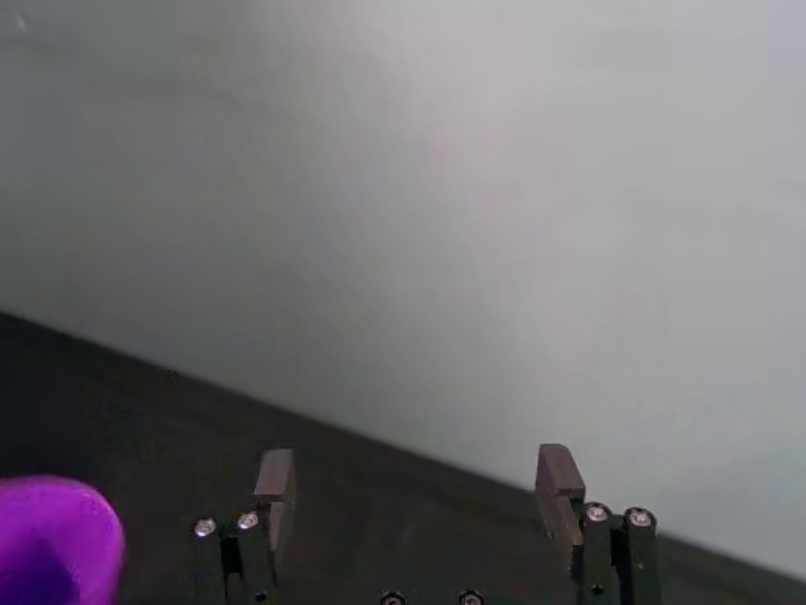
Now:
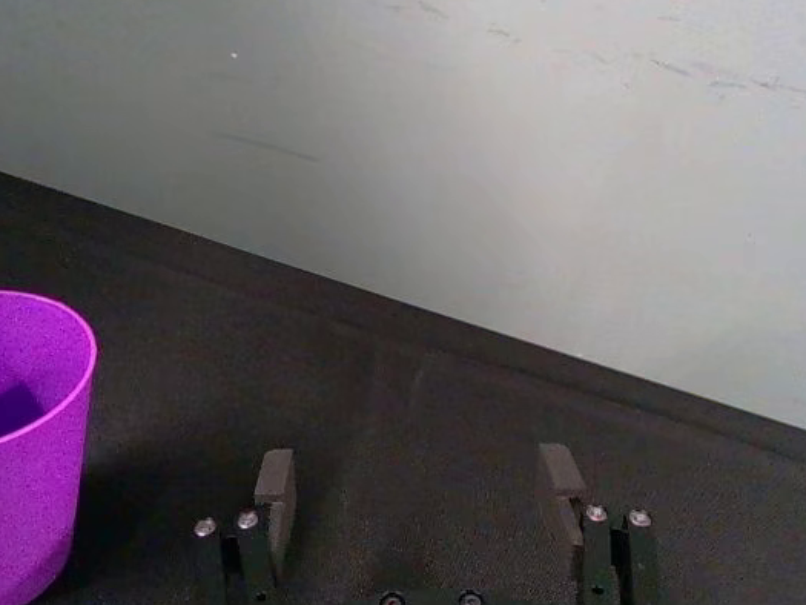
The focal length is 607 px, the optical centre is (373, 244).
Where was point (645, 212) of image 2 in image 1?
[639, 338]
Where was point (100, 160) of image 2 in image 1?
[128, 293]
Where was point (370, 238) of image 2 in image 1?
[380, 365]
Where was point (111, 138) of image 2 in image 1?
[139, 274]
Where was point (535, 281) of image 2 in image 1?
[539, 404]
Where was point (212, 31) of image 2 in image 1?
[232, 181]
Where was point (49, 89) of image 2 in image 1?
[85, 231]
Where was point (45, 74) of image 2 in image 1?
[82, 218]
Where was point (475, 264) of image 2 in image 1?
[480, 389]
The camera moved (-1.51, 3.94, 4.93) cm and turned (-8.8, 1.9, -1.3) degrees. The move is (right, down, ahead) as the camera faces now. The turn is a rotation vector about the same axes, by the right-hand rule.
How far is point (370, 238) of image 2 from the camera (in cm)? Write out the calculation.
Same point in image 1: (380, 365)
Lens distortion: small
Without the rotation = (380, 365) rotated by (8.8, -1.9, 1.3) degrees = (358, 270)
Disparity in y = 270 − 238 = 32 px
Pixels from centre = 270 − 244 = 26 px
Depth = (focal length × move down − pixels from centre × move ahead) / disparity = (607 × 3.94 − 26 × 4.93) / 32 = (2391.58 − 128.18) / 32 = 2263.4 / 32 = 70.7 cm
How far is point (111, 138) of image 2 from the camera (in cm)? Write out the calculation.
Same point in image 1: (139, 274)
Lens distortion: small
Without the rotation = (139, 274) rotated by (8.8, -1.9, 1.3) degrees = (115, 175)
Disparity in y = 175 − 138 = 37 px
Pixels from centre = 175 − 244 = -69 px
Depth = (focal length × move down − pixels from centre × move ahead) / disparity = (607 × 3.94 − (-69) × 4.93) / 37 = (2391.58 − (-340.17)) / 37 = 2731.75 / 37 = 73.8 cm
